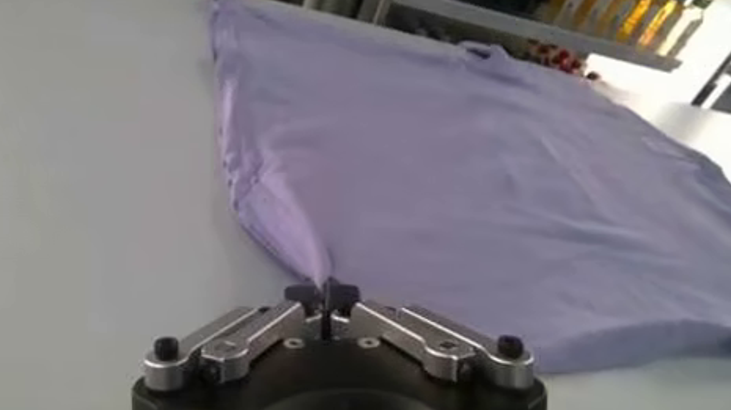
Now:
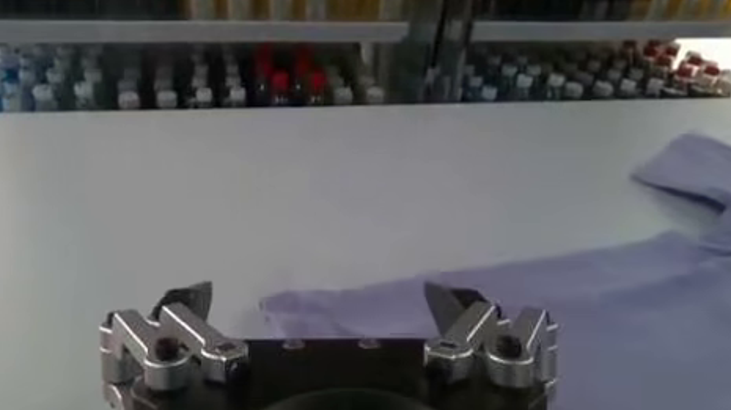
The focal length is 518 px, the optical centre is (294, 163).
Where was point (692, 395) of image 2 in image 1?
[389, 192]
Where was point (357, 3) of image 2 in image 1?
out of view
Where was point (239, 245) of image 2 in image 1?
[97, 41]
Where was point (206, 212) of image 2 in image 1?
[79, 17]
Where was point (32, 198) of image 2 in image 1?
out of view
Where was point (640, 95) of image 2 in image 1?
hidden
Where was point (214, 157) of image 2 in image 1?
out of view
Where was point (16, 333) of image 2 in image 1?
out of view
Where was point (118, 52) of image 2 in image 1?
out of view
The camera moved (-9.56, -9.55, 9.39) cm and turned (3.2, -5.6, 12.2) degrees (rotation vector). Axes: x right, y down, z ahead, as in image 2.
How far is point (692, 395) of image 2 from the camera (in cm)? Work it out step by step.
Same point in image 1: (389, 192)
Lens distortion: small
Corrected for the turn = (389, 192) rotated by (-3.2, 5.6, -12.2) degrees = (450, 195)
Disparity in x = 450 - 692 = -242 px
Pixels from centre = 450 - 294 = 156 px
Depth = (focal length · move right - pixels from centre · move ahead) / disparity = (518 · (-9.56) - 156 · 9.39) / (-242) = (-4952.08 - 1464.84) / (-242) = -6416.92 / (-242) = 26.5 cm
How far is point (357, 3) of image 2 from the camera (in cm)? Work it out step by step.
Same point in image 1: out of view, so can't triangulate
Depth ≈ 100.8 cm
